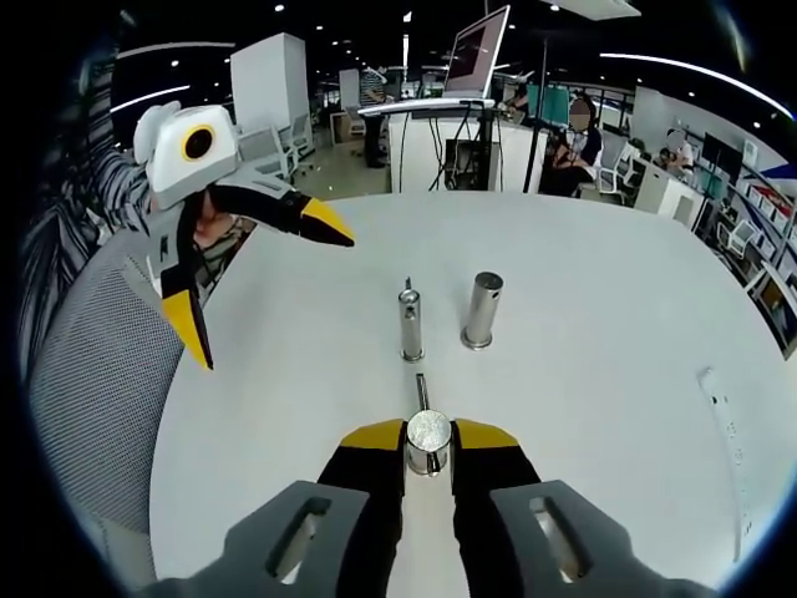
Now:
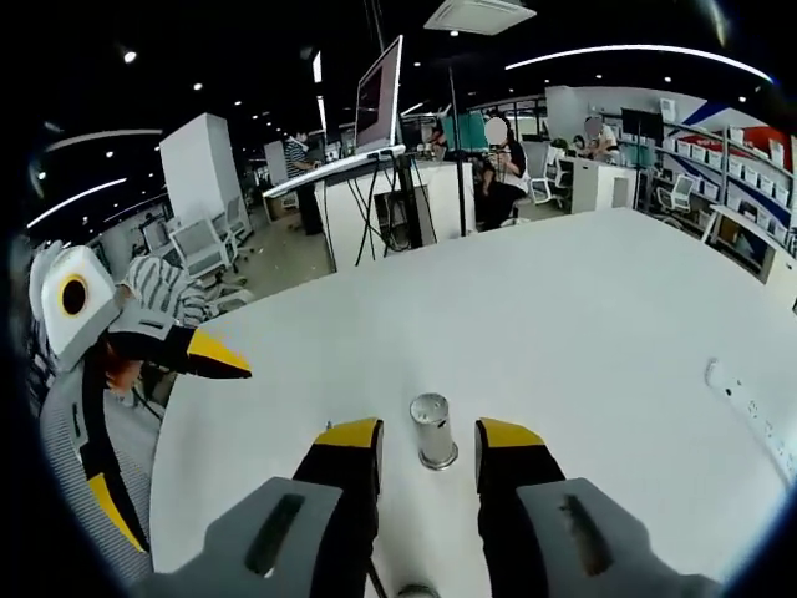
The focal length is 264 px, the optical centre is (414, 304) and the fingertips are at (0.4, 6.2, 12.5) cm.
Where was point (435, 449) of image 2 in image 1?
[478, 329]
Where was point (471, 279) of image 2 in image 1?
[529, 228]
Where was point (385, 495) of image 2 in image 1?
[424, 354]
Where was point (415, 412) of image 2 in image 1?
[479, 279]
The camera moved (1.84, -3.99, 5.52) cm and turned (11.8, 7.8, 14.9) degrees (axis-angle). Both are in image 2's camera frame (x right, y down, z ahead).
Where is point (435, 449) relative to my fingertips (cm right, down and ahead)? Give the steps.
Match in image 1: (478, 329)
Lens distortion: too large to triangulate
Depth by eye ≈ 13.4 cm
Right of the camera ≈ 1.2 cm
Down from the camera ≈ 8.3 cm
Offset = (right, down, depth) − fingertips = (1.2, 8.3, 13.4) − (0.4, 6.2, 12.5) = (0.8, 2.1, 0.9) cm
Would closing now pinch that exact spot? no
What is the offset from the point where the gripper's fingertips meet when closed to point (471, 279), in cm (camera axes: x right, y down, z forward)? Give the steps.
Match in image 1: (529, 228)
Lens distortion: too large to triangulate
Depth by eye ≈ 34.3 cm
Right of the camera ≈ 7.6 cm
Down from the camera ≈ -3.3 cm
Offset = (right, down, depth) − fingertips = (7.6, -3.3, 34.3) − (0.4, 6.2, 12.5) = (7.2, -9.5, 21.8) cm
Would closing now pinch that exact spot? no
